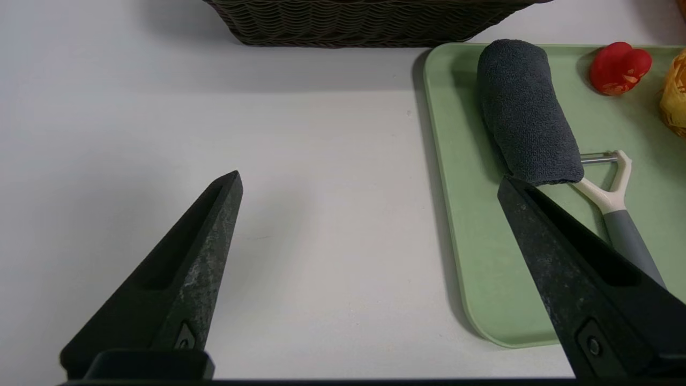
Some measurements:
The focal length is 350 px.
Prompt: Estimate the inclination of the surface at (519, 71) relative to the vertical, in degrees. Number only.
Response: 73

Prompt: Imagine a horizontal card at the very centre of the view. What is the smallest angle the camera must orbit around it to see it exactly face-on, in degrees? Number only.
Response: 20

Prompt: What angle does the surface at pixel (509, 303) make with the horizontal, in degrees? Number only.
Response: 1

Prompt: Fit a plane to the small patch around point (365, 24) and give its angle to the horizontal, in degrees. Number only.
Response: 72

